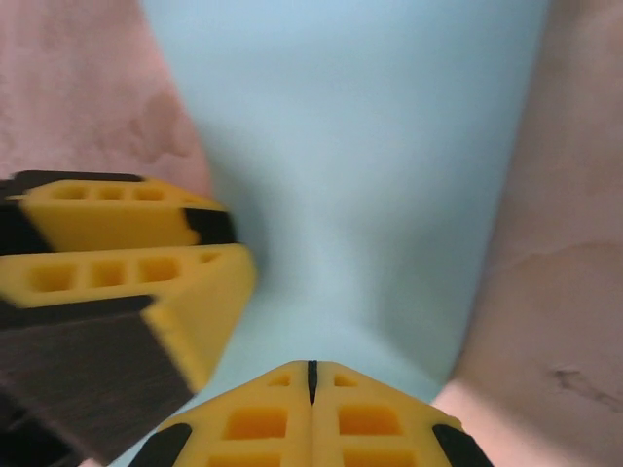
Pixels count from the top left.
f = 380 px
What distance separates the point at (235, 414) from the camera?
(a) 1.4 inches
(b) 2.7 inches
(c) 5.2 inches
b
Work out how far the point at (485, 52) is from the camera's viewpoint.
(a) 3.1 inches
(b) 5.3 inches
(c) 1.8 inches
a
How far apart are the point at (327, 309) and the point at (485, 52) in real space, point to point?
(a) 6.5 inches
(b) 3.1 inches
b
